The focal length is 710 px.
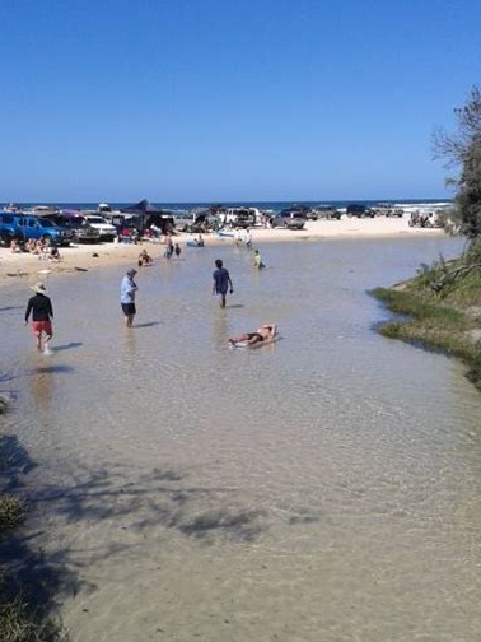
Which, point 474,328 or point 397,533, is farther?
point 474,328

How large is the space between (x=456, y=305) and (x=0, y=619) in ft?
60.8

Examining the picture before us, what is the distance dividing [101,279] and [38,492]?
26.6 m

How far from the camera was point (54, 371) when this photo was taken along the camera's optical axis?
14.1 m

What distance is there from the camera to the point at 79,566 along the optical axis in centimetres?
618

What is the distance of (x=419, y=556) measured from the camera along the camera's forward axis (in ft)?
21.4

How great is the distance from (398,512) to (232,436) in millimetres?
3090

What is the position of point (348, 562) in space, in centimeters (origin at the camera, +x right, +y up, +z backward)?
(97, -217, -638)

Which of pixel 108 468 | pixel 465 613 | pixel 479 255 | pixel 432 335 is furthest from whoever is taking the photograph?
pixel 479 255

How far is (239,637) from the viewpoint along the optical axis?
5.25 meters

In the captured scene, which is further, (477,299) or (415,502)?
(477,299)

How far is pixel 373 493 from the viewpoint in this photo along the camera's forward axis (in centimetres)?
793

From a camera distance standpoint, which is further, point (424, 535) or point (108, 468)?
point (108, 468)

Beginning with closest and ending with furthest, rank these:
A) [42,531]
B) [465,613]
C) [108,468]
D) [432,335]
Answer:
[465,613] → [42,531] → [108,468] → [432,335]

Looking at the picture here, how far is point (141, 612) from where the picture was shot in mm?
5534

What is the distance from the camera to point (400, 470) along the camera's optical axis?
870cm

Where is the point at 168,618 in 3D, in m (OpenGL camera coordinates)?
(-0.56, -2.32, -5.46)

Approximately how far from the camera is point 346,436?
32.7 feet

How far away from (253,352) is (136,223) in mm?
47873

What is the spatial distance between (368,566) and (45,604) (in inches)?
110

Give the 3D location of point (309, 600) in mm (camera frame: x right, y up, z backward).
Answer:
(566, -2283, -5768)

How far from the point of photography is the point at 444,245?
6183 centimetres

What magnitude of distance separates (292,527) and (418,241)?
65.4 metres
